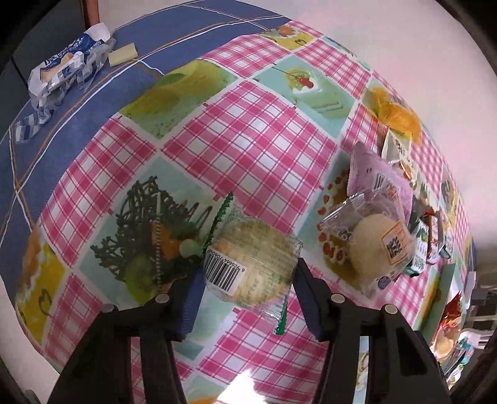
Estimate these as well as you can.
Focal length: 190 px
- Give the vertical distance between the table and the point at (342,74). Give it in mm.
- 0 mm
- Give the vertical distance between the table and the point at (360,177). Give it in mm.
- 22 mm
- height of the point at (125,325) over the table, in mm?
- 63 mm
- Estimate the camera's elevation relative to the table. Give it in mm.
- 136 mm
